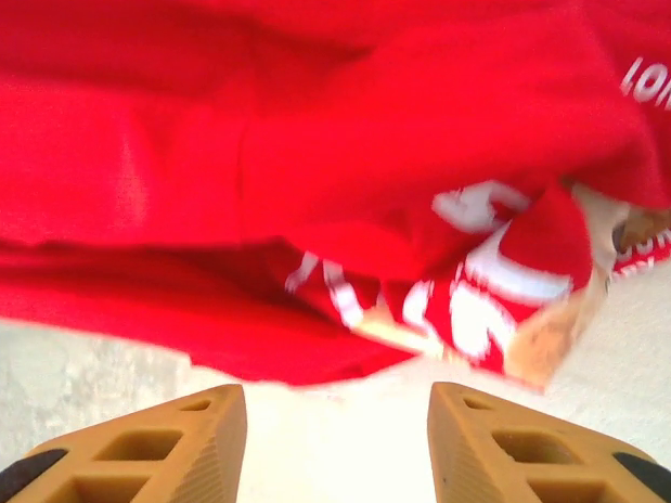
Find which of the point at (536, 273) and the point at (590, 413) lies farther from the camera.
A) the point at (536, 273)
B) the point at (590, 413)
B

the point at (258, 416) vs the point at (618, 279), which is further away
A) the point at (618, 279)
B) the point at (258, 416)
B

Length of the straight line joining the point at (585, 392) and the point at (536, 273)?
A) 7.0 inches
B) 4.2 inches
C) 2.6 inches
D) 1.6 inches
B

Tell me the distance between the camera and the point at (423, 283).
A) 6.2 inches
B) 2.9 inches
A

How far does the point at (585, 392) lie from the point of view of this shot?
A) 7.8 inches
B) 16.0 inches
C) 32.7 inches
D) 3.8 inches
A

